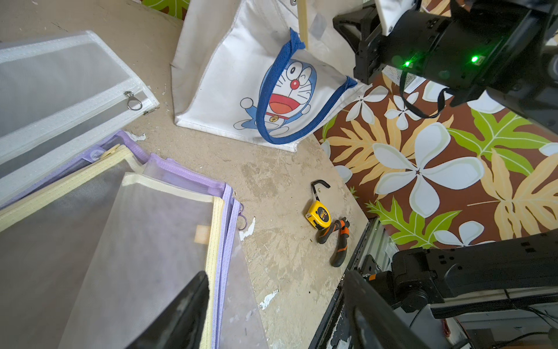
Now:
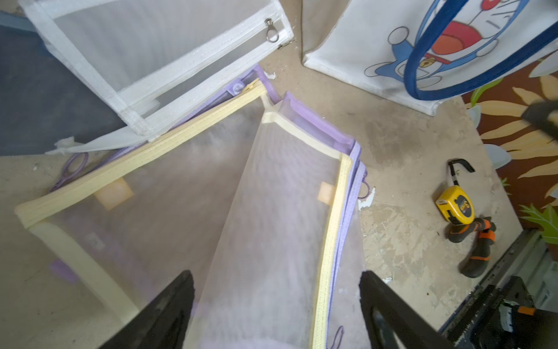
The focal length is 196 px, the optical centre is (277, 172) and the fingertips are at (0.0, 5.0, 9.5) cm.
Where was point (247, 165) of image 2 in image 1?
[106, 228]
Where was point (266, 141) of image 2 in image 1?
[129, 201]
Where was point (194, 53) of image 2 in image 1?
[30, 128]
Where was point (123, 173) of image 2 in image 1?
out of view
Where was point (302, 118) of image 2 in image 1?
[172, 173]
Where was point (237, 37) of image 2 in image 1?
[91, 109]
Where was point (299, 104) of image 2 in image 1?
[167, 162]
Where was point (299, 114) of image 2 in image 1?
[168, 170]
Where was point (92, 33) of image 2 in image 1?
out of view
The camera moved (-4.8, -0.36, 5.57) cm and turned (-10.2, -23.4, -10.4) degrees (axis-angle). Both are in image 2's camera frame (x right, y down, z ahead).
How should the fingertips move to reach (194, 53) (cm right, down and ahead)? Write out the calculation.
In image 1: (30, 128)
Lens distortion: small, but non-square pixels can throw off triangulation
Depth ≈ 18.6 cm
Right of the camera ≈ -7.9 cm
Down from the camera ≈ -10.6 cm
Offset = (right, down, depth) - fingertips = (-7.9, -10.6, 18.6) - (0.0, 5.0, 9.5) = (-7.9, -15.6, 9.1) cm
Between the fingers? no
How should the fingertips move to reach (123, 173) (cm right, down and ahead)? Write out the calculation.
In image 1: out of view, so can't triangulate
Depth ≈ 15.4 cm
Right of the camera = (x - centre x) · depth / focal length = (123 - 277) · 15.4 / 196 = -12.1 cm
Down from the camera = (y - centre y) · depth / focal length = (173 - 172) · 15.4 / 196 = 0.1 cm
Offset = (right, down, depth) - fingertips = (-12.1, 0.1, 15.4) - (0.0, 5.0, 9.5) = (-12.1, -4.9, 5.9) cm
Between the fingers? no
